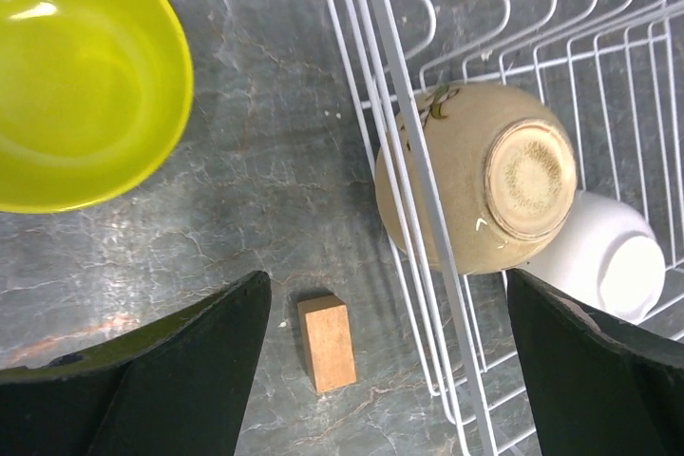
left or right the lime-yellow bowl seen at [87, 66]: Left
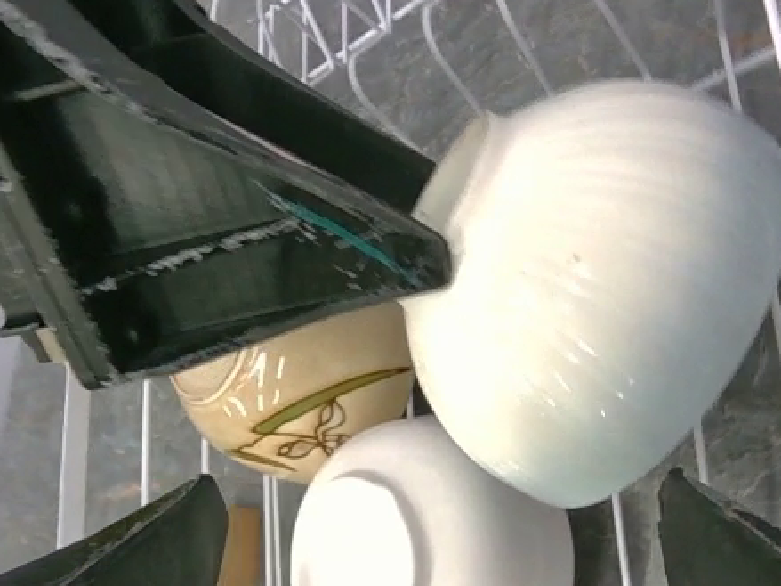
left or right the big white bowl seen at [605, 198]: Right
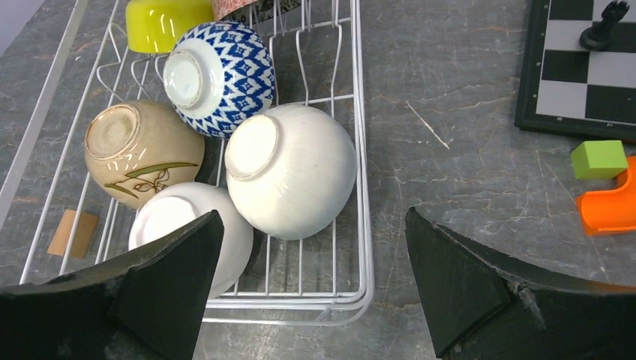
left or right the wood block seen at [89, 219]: Left
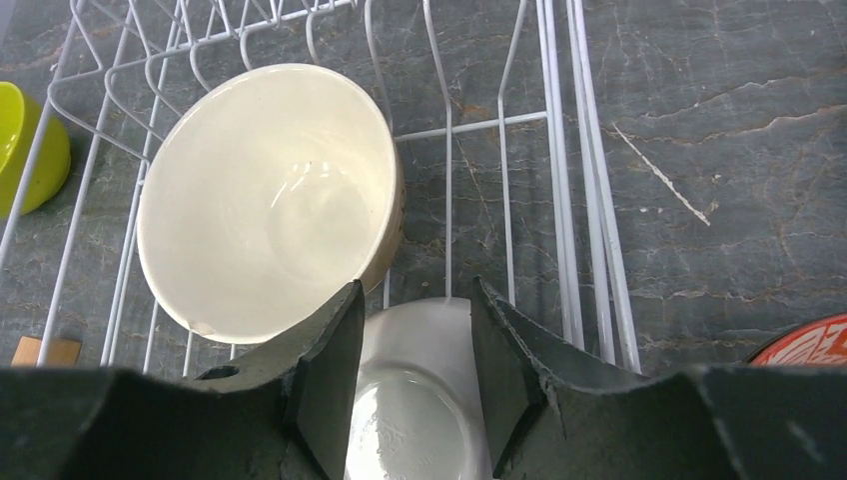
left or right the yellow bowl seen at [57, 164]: Left
